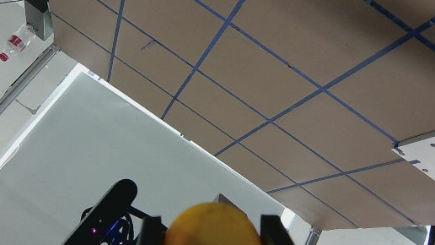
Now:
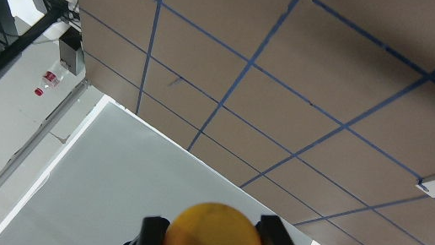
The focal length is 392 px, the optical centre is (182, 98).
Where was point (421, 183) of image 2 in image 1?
[397, 147]
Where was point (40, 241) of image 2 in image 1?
[10, 213]
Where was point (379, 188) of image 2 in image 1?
[354, 153]
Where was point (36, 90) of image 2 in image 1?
[1, 55]
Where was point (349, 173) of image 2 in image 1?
[325, 138]
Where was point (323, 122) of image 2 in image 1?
[301, 85]
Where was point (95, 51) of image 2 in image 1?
[63, 12]
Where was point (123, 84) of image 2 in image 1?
[94, 49]
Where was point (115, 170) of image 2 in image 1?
[87, 141]
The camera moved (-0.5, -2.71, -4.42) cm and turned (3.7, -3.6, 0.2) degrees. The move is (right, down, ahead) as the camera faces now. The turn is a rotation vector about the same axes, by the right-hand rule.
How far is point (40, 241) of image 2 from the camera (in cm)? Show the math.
Match in image 1: (10, 213)
Lens distortion: small
Corrected for the turn = (10, 213) rotated by (-3.7, 3.6, -0.2) degrees = (36, 238)
Disparity in x = 36 - 40 = -4 px, too small to triangulate
Depth by eye ≈ 231.2 cm
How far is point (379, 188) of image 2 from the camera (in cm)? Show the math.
Match in image 1: (354, 153)
Lens distortion: small
Corrected for the turn = (354, 153) rotated by (-3.7, 3.6, -0.2) degrees = (387, 181)
Disparity in x = 387 - 379 = 8 px, too small to triangulate
Depth by eye ≈ 94.4 cm
